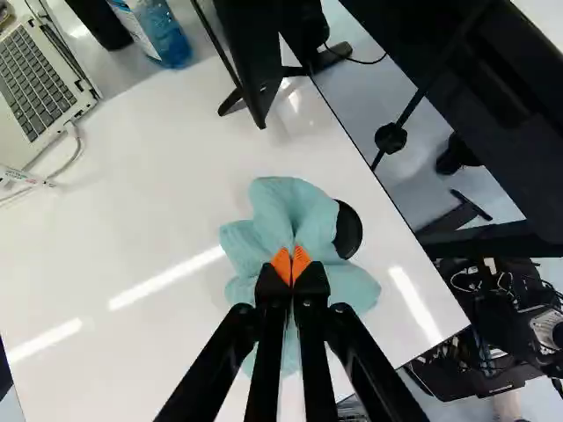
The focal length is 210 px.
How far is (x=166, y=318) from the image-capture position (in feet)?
0.923

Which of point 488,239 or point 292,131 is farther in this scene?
point 488,239

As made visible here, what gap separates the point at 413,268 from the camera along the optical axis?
0.906 ft

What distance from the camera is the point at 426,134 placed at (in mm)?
1112

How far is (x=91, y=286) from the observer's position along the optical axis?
293 millimetres

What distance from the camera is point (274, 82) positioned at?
25.5 cm

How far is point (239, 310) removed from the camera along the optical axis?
124mm

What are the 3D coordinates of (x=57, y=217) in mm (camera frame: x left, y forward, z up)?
(354, 314, 1)

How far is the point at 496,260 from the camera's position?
0.811m

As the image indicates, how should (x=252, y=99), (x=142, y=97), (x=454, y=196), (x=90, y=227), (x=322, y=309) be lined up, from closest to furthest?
(x=322, y=309) < (x=252, y=99) < (x=90, y=227) < (x=142, y=97) < (x=454, y=196)

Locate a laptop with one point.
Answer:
[40,87]

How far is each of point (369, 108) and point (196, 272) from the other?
1.238m

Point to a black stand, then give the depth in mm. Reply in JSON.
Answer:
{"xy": [255, 65], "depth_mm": 201}

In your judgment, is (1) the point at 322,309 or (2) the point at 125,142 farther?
(2) the point at 125,142

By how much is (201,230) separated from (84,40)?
443mm

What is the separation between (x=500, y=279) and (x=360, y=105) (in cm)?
101.9

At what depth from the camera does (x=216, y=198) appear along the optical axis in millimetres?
307

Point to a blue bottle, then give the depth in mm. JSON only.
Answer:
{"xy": [157, 31], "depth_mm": 293}

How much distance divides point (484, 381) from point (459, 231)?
642 mm

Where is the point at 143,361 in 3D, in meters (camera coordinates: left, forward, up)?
(0.192, 0.273, -0.189)

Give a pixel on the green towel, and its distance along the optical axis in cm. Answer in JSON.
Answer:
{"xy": [343, 284], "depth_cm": 19.0}
